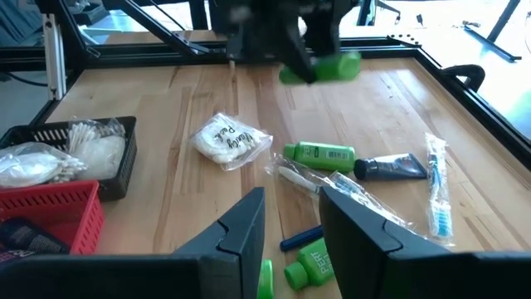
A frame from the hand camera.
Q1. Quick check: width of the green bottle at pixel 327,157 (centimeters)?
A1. Roughly 3 cm.

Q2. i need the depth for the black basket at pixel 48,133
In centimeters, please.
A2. Roughly 35 cm.

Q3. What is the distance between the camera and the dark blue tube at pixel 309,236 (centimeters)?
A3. Roughly 29 cm.

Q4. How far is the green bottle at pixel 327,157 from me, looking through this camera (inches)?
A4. Roughly 14 in.

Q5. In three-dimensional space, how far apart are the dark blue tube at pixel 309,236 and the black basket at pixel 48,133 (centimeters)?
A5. Roughly 36 cm.

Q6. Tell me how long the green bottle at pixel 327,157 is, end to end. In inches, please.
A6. Roughly 4 in.

